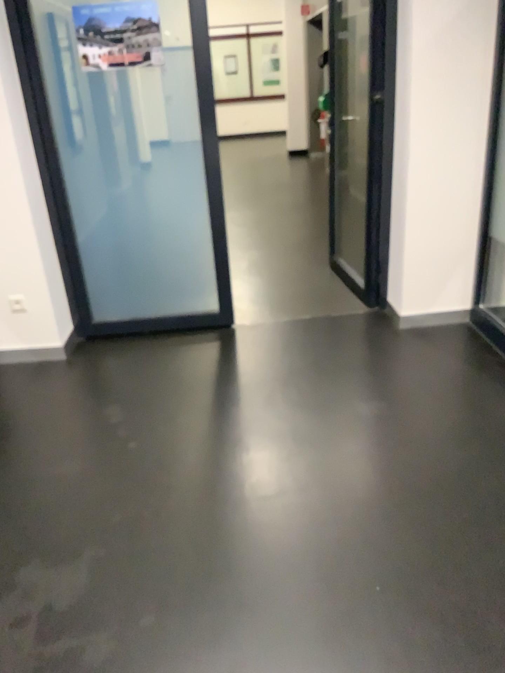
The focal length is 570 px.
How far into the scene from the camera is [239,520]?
1928 mm

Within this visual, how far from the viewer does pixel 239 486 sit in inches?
82.1

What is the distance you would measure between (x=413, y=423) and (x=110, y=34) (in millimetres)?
2334

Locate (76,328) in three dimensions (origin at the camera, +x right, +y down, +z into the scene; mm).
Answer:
(-1018, -3, 3303)

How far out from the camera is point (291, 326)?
3.37 m

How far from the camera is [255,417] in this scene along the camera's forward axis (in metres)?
2.49

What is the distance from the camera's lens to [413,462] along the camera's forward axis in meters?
2.13

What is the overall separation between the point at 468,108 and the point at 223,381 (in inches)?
70.6

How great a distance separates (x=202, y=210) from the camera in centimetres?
319

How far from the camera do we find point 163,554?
1.81 metres

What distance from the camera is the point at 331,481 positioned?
207 cm

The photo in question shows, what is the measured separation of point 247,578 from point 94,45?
254 centimetres

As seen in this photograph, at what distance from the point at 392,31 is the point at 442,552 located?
8.11 feet

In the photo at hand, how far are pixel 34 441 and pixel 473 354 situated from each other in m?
2.12

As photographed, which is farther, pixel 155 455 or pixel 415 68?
pixel 415 68

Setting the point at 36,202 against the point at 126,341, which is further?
the point at 126,341

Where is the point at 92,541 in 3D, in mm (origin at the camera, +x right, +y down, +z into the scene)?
(-527, 703, 1881)

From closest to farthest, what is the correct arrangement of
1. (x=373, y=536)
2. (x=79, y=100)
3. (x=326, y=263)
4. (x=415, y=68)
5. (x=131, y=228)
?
(x=373, y=536), (x=415, y=68), (x=79, y=100), (x=131, y=228), (x=326, y=263)

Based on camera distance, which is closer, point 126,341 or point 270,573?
point 270,573

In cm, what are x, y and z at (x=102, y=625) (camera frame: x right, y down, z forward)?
(-42, 83, 159)

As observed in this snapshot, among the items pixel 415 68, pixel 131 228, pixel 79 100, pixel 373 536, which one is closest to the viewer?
pixel 373 536

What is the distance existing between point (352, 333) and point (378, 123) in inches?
45.6

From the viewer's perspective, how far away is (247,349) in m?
3.12
